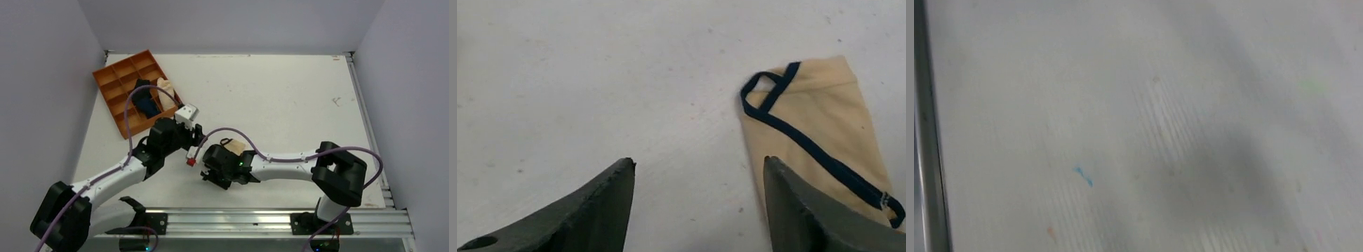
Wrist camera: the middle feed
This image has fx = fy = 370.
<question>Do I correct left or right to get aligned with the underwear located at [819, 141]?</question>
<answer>right</answer>
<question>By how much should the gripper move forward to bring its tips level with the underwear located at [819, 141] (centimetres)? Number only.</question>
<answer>7.6</answer>
